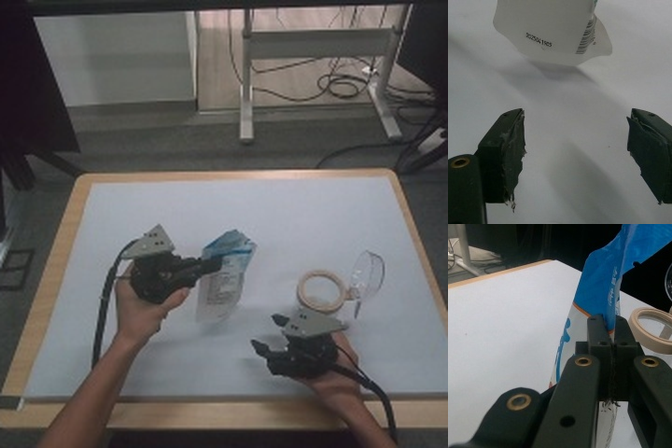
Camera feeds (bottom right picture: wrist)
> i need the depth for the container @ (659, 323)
27.8cm
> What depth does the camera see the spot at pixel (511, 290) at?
44.2cm
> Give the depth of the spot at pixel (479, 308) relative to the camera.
38.1cm
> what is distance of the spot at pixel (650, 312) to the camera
27.2cm
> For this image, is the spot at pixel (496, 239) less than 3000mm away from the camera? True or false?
true
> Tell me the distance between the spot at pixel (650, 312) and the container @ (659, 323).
2.4cm
